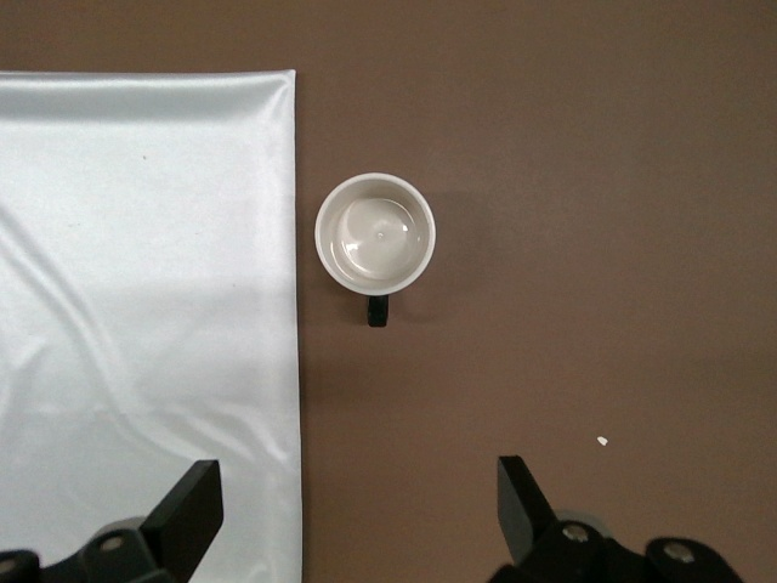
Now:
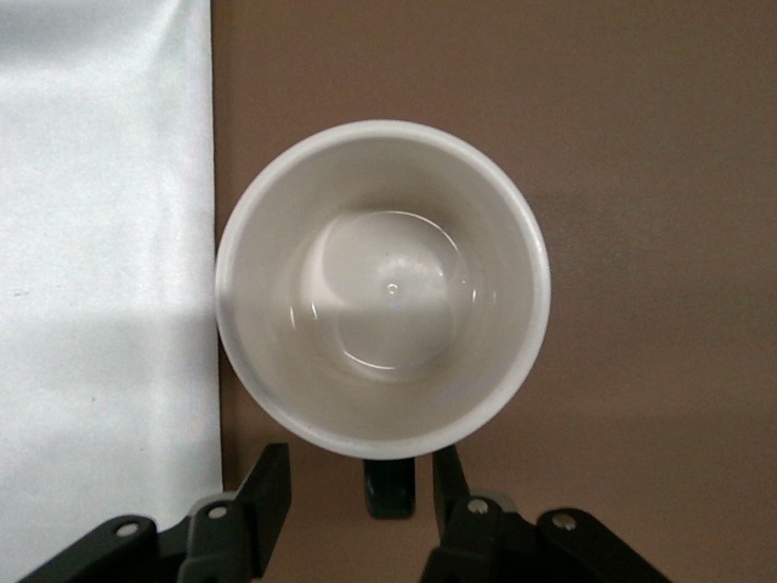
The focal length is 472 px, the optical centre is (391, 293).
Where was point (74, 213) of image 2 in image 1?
[225, 194]
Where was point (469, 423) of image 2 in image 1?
[404, 281]
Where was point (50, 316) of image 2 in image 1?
[213, 244]
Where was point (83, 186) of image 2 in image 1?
[230, 181]
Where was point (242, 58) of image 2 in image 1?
[309, 119]
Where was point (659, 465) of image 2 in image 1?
[502, 323]
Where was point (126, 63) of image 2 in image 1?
[252, 120]
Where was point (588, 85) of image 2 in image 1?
[477, 140]
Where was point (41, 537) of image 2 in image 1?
[210, 350]
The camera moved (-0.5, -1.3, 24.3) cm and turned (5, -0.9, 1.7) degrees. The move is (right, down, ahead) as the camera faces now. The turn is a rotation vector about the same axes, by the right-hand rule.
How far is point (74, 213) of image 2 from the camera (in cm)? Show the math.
In image 1: (225, 194)
Lens distortion: small
With the camera's turn undone = (225, 194) rotated by (-5, 0.9, -1.7) degrees = (233, 241)
Disparity in x = 233 - 74 = 159 px
Pixels from centre = 233 - 391 = -158 px
Depth = (focal length × move right - pixels from centre × move ahead) / disparity = (472 × (-0.5) - (-158) × 24.3) / 159 = (-236 - (-3839.4)) / 159 = 3603.4 / 159 = 22.7 cm
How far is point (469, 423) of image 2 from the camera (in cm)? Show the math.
In image 1: (404, 281)
Lens distortion: small
With the camera's turn undone = (404, 281) rotated by (-5, 0.9, -1.7) degrees = (412, 322)
Disparity in y = 322 - 423 = -101 px
Pixels from centre = 322 - 293 = 29 px
Depth = (focal length × move down - pixels from centre × move ahead) / disparity = (472 × (-1.3) - 29 × 24.3) / (-101) = (-613.6 - 704.7) / (-101) = -1318.3 / (-101) = 13.1 cm
